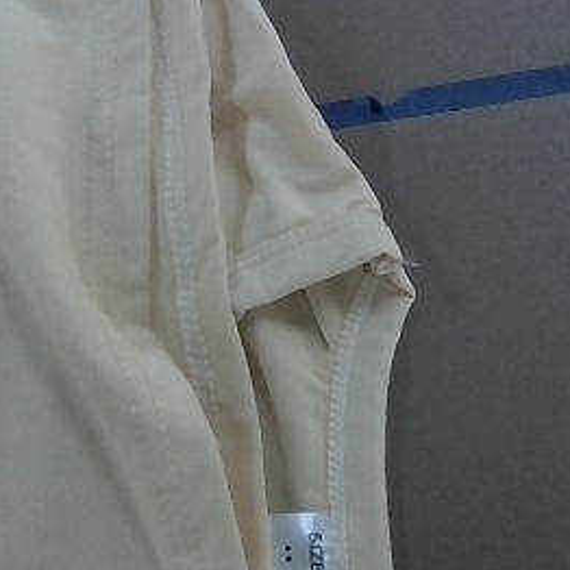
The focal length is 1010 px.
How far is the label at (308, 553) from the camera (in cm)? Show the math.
Physical size ≈ 1.5 cm
Edge pixels: (274, 556), (331, 552)
Size in the image = sqrt((331 - 274)^2 + (556 - 552)^2) = 57 px
Distance = focal length * physical size / size in the image = 1010 * 1.5 / 57 = 26.6 cm
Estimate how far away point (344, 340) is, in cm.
28.7
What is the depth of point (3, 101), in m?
0.326
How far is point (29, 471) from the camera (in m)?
0.287
